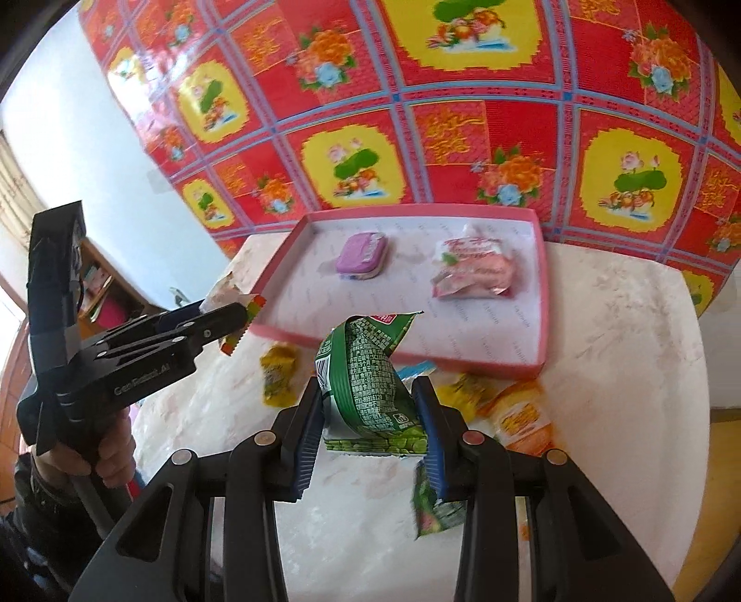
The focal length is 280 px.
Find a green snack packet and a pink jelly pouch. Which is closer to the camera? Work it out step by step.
Green snack packet: at (433, 515), depth ≈ 12.9 cm
Pink jelly pouch: at (364, 251), depth ≈ 29.1 cm
Comparison: 12.9 < 29.1
Answer: green snack packet
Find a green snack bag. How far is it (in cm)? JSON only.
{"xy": [369, 406], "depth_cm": 9.3}
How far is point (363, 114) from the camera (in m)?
0.22
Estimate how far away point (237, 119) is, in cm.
25.6
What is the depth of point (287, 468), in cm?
6.8
